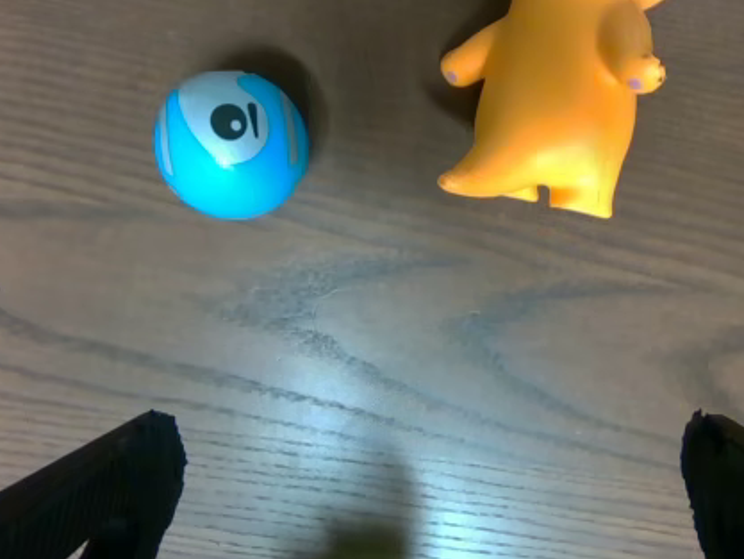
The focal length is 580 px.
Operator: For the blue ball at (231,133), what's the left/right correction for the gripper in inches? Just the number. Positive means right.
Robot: -2.8
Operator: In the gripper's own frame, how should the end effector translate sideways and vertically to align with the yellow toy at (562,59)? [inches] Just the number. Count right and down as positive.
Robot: (1.9, -1.5)
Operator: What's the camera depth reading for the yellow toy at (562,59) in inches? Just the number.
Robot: 8.2
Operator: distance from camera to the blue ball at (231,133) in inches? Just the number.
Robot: 8.2
